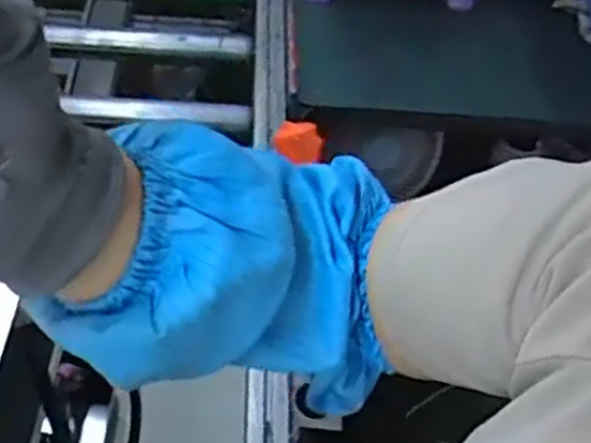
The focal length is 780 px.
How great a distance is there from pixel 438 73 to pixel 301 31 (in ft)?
0.649

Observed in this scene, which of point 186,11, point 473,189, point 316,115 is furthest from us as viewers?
point 186,11

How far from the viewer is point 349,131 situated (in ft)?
3.555

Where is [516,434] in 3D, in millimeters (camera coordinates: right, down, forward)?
(71, 69, 265)

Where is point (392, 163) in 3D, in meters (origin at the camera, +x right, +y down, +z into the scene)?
(0.139, -0.087, 1.174)

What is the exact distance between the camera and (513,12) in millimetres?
1162

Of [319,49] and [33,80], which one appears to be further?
[319,49]

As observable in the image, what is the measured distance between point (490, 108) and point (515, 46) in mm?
145

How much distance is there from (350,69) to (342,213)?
2.434ft

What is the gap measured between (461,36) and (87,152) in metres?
0.967

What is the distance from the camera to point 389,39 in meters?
1.115

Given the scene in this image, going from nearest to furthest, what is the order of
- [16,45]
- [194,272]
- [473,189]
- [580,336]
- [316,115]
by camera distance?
[16,45] < [580,336] < [194,272] < [473,189] < [316,115]

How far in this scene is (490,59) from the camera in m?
1.113

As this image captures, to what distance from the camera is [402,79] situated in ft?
3.505

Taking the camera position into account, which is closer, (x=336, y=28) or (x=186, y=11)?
(x=336, y=28)

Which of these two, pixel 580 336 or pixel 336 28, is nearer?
pixel 580 336

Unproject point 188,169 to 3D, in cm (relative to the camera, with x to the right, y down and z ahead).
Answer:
(-4.1, -2.0, 29.8)

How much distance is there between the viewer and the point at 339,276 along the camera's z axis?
33.5 cm

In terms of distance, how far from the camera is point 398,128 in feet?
3.578

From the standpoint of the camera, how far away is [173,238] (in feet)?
0.936

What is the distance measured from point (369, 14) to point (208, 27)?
20.29 inches

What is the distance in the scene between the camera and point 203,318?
28.3 centimetres

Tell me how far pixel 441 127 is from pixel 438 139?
53 millimetres
